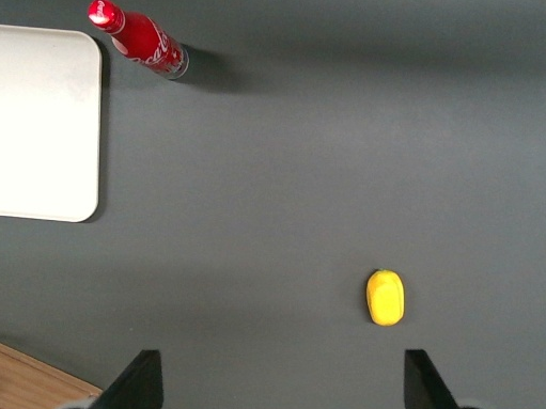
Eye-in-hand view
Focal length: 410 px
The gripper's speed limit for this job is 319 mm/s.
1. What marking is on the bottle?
It has white, flowing lettering on a red background.
2. Depth-wise, the spot at x=301, y=270 or the bottle located at x=150, y=43: which comes first?
the bottle located at x=150, y=43
3. I'd like the distance from the camera to the spot at x=349, y=328. Answer in mm.
~600 mm
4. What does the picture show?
A grey surface seen from above with a red bottle, a white tray and a small yellow object, and dark gripper fingers at the bottom edge.
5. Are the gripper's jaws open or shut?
Open, holding nothing
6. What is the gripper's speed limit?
The gripper's speed limit is 319 mm/s.
